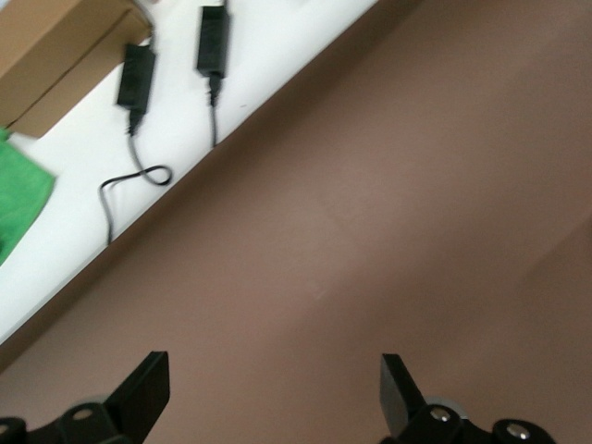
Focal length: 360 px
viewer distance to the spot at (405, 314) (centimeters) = 44.9
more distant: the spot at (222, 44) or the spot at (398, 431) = spot at (222, 44)
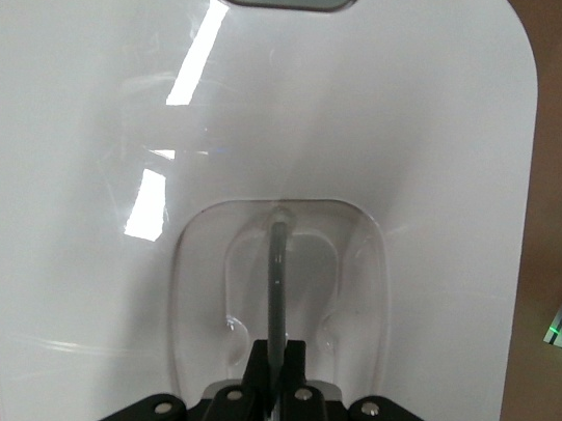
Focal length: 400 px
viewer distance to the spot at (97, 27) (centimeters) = 17.5
